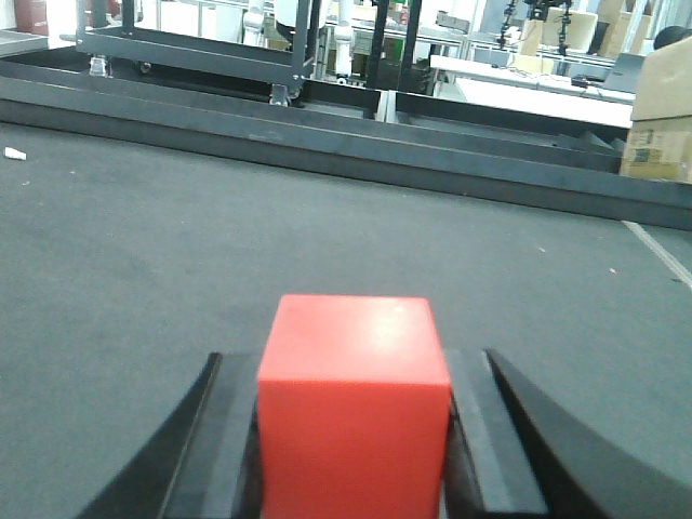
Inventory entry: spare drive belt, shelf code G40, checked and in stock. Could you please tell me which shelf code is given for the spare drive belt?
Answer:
The shelf code given for the spare drive belt is G40.
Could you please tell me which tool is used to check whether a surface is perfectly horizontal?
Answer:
A spirit level
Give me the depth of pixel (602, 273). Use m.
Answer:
approximately 0.752m
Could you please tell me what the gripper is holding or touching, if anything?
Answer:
A red block
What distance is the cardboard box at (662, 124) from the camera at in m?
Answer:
approximately 0.993m
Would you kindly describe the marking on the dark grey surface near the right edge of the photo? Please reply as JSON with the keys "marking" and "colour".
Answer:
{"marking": "straight line", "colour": "white"}
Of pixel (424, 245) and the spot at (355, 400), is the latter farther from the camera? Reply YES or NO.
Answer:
NO
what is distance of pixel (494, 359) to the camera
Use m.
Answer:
approximately 0.106m
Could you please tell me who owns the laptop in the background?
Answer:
I'm afraid I can't tell who owns it from the photo.
